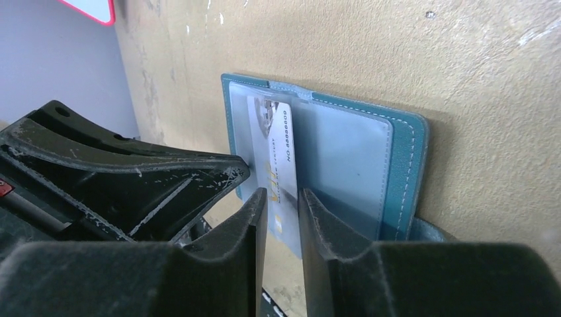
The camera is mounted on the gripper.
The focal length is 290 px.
- Is the gripper lined up with the silvery-white VIP card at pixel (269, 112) to within 2 inches? Reply YES or NO.
- YES
- what depth is the silvery-white VIP card at
A rough figure will do.
- 6 inches
